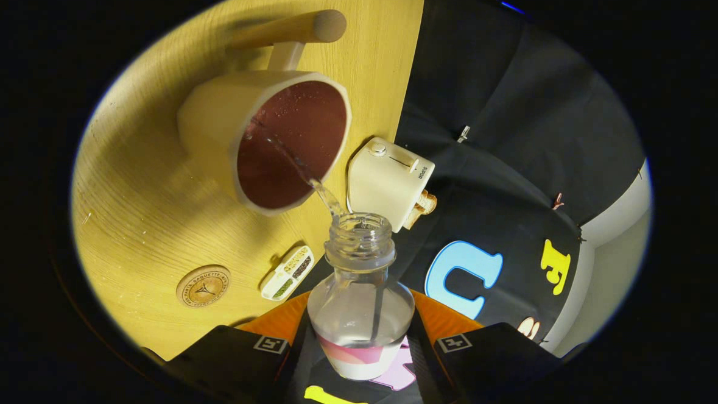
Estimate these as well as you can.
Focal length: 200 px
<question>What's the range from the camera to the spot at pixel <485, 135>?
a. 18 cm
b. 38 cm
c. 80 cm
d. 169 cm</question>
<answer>c</answer>
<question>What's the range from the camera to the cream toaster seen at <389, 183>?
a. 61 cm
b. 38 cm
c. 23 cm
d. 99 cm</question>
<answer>b</answer>
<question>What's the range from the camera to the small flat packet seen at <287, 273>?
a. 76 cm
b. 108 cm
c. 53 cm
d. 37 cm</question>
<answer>d</answer>
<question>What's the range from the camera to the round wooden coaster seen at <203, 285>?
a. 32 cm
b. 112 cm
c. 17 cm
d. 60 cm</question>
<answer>c</answer>
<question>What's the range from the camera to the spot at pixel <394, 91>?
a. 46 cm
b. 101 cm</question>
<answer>a</answer>
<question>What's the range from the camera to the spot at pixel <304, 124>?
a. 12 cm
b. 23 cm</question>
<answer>a</answer>
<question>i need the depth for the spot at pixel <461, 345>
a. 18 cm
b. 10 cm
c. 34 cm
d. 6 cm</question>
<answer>d</answer>
